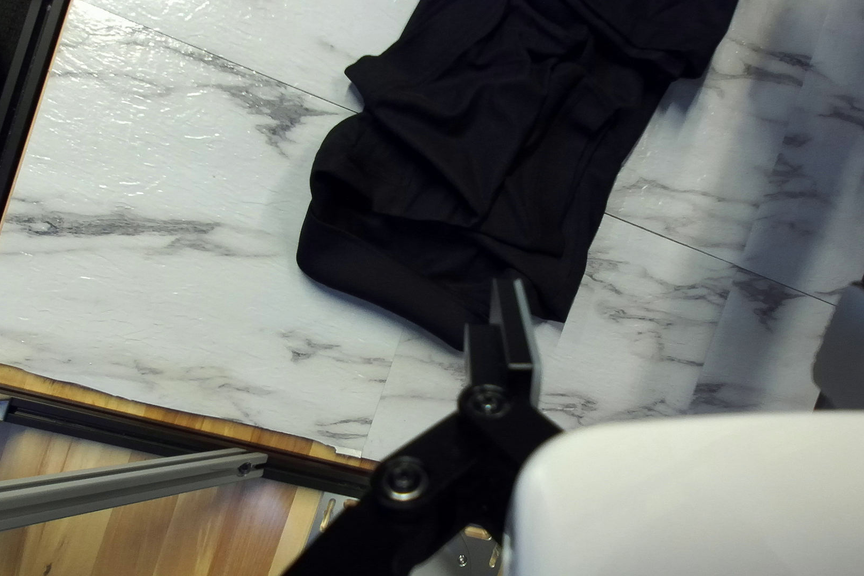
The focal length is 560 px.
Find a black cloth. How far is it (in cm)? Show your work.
Position in the image: (513, 88)
Edges: (375, 56), (610, 187)
Span in the image = √((610 - 375)² + (187 - 56)²) = 269 px
Physical span ≈ 23.0 cm
Depth = focal length · physical span / span in the image = 560 · 23.0 / 269 = 47.9 cm
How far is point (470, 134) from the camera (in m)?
0.455
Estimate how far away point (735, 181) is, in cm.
55.6
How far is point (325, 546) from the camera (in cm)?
8.6
